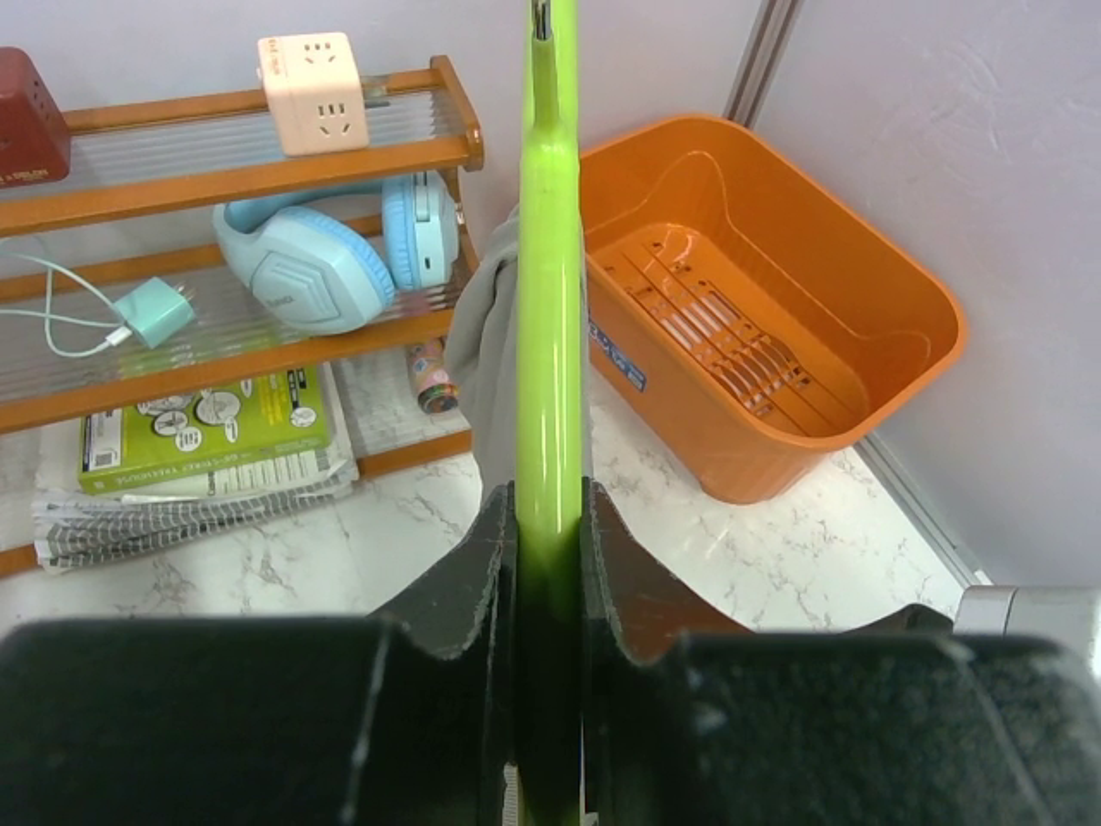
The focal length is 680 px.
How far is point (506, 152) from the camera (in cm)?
69.9
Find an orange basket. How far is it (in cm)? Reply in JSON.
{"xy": [762, 327], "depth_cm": 77.8}
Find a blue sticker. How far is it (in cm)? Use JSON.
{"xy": [637, 377], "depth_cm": 65.3}
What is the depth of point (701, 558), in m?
0.64
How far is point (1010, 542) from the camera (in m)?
0.67
